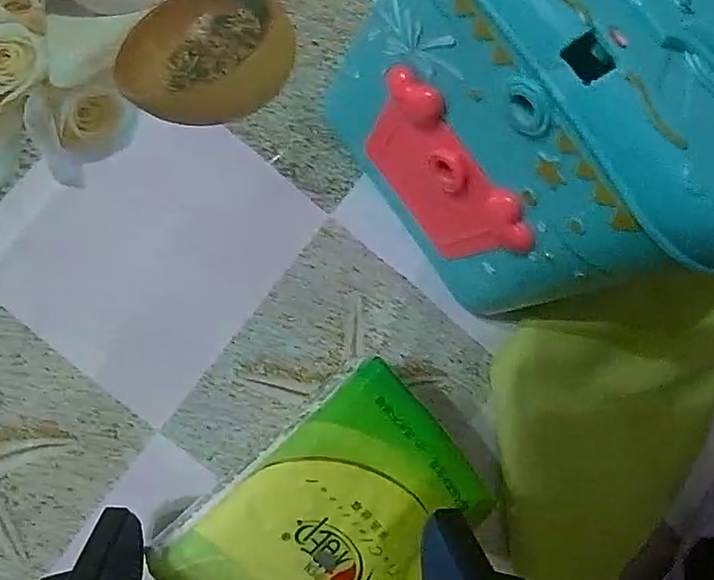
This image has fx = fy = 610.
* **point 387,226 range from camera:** 15.8 centimeters
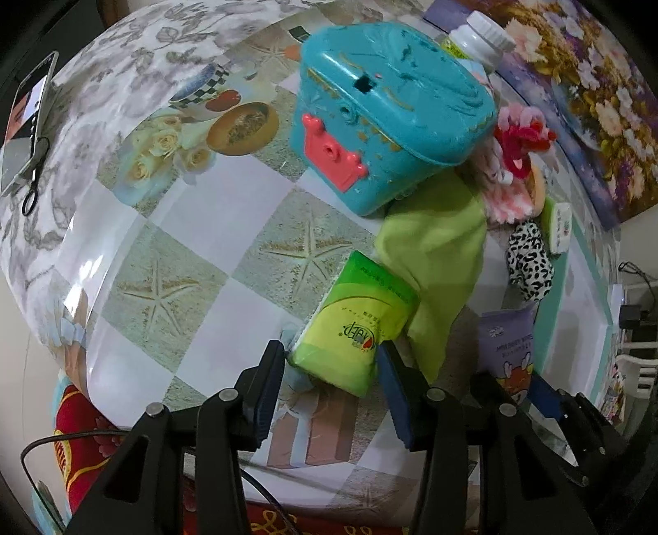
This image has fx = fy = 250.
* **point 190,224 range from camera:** 12.6 centimeters
